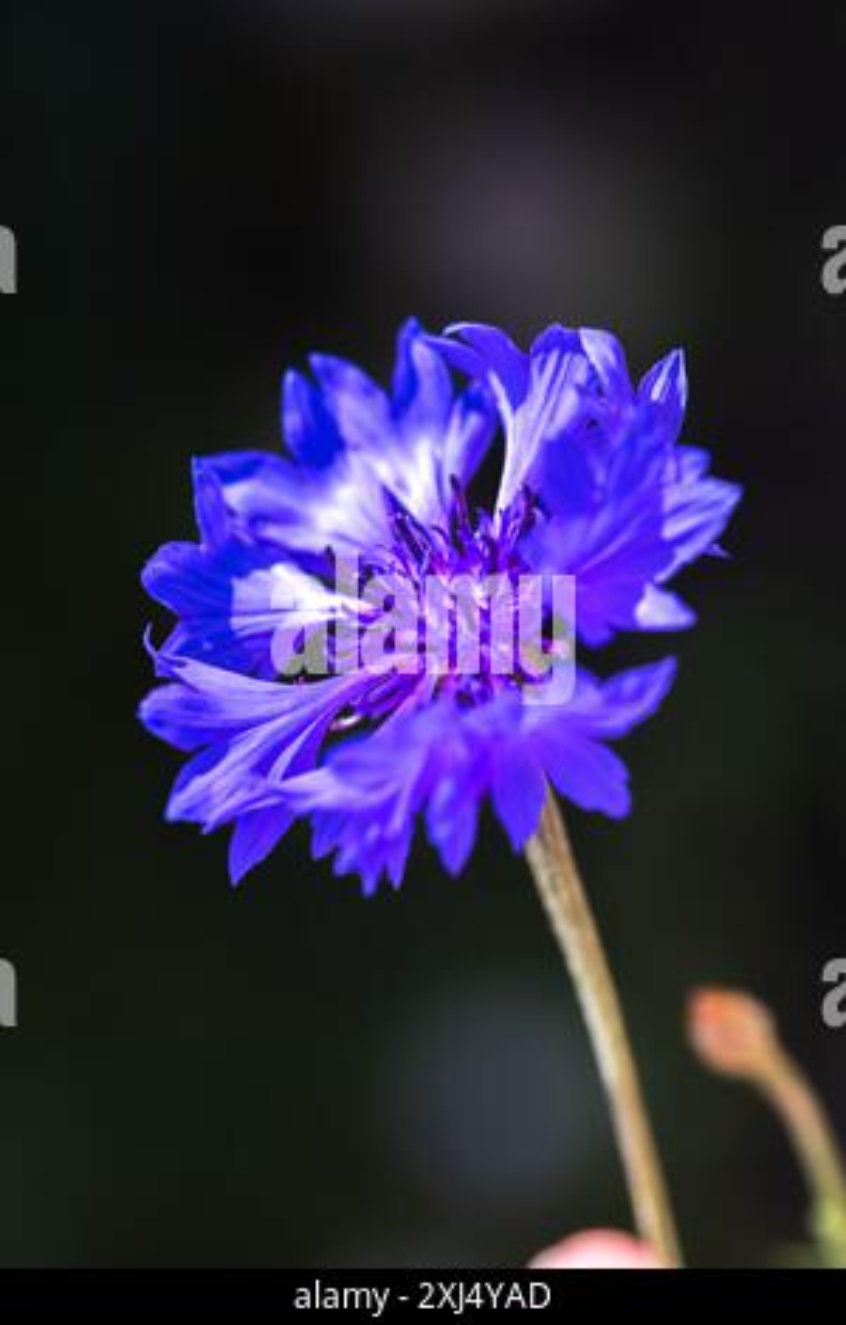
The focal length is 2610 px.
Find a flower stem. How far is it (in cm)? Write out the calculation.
Pixel: (602, 1024)
Edges: (551, 793), (669, 1261)
Size in pixels = √((669 - 551)² + (1261 - 793)²) = 483 px
True size ≈ 3.0 cm
Depth = focal length × true size / size in pixels = 2610 × 3.0 / 483 = 16.2 cm
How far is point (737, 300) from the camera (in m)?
0.258
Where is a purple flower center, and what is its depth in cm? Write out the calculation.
Pixel: (452, 607)
Edges: (331, 641), (551, 584)
Size in pixels = √((551 - 331)² + (641 - 584)²) = 227 px
True size ≈ 1.5 cm
Depth = focal length × true size / size in pixels = 2610 × 1.5 / 227 = 17.2 cm
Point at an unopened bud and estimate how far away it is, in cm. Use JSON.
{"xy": [731, 1033], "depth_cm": 19.5}
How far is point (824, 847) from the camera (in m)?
0.253
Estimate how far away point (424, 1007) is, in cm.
25.1
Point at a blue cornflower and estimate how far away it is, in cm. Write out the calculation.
Pixel: (413, 576)
Edges: (176, 818), (678, 367)
Size in pixels = √((678 - 176)² + (818 - 367)²) = 675 px
True size ≈ 4.3 cm
Depth = focal length × true size / size in pixels = 2610 × 4.3 / 675 = 16.6 cm
